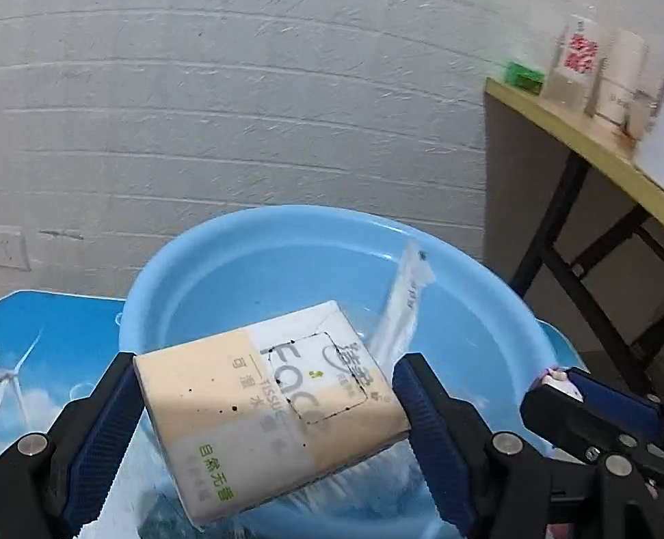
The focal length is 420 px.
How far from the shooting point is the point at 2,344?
0.825 ft

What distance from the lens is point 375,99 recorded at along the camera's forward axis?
60.8cm

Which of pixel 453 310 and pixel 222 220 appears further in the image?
pixel 453 310

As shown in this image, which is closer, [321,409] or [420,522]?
[321,409]

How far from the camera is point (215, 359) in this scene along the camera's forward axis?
104mm

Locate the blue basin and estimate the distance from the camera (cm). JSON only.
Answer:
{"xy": [243, 236], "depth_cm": 29.4}

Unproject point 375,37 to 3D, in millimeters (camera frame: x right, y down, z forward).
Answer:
(73, -336, 546)

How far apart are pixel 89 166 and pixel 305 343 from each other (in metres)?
0.634

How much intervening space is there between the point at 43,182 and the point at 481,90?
2.476 ft

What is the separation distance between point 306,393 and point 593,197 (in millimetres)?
731

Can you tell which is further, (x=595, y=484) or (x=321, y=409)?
(x=321, y=409)

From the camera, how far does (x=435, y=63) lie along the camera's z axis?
58.4 cm

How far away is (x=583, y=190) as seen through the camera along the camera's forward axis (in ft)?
2.141

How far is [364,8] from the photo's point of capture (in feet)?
1.696

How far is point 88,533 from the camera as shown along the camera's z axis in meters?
0.171

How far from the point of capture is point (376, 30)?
0.540 m

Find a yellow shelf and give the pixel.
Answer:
(633, 190)

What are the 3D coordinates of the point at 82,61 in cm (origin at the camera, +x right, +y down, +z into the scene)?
(-35.7, -30.7, 48.0)

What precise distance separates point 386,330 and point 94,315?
0.760 feet
